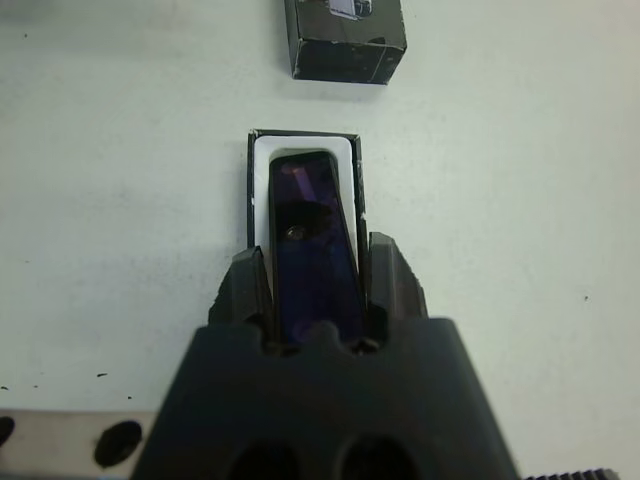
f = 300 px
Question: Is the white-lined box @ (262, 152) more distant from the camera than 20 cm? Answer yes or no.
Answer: no

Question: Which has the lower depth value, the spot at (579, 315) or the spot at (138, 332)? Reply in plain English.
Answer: Of the spot at (579, 315) and the spot at (138, 332), nearest the camera position is the spot at (138, 332).

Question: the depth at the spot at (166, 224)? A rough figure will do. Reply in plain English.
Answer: The z-distance from the camera to the spot at (166, 224) is 13 cm.

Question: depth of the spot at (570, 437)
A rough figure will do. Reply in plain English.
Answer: Relative to the camera, the spot at (570, 437) sits at a depth of 15 cm.

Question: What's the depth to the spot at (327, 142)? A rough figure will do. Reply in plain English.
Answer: In this image, the depth of the spot at (327, 142) is roughly 13 cm.

